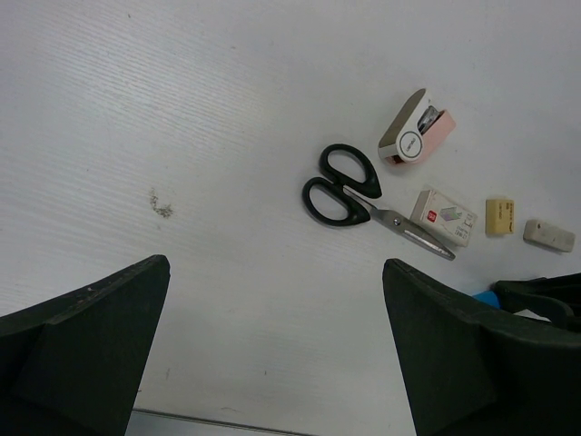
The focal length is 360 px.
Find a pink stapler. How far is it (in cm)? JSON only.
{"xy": [420, 127], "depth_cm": 28.5}
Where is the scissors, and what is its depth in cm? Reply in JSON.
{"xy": [339, 186], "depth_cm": 28.1}
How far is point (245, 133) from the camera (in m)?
0.264
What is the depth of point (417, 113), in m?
0.278
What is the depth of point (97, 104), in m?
0.235
